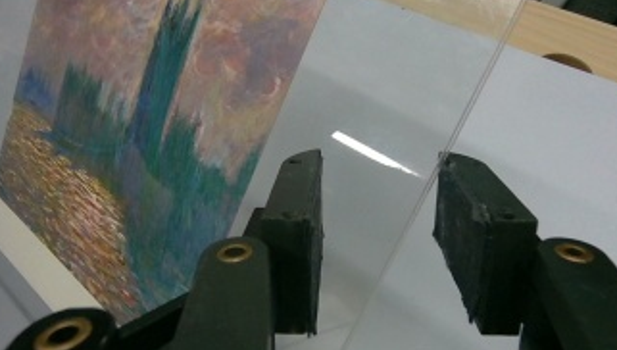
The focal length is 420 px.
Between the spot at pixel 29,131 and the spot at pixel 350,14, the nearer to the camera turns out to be the spot at pixel 350,14.
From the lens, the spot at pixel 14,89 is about 8.0 inches away.
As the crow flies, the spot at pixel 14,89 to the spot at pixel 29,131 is 0.9 inches.
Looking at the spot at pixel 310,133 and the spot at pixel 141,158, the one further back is the spot at pixel 141,158.
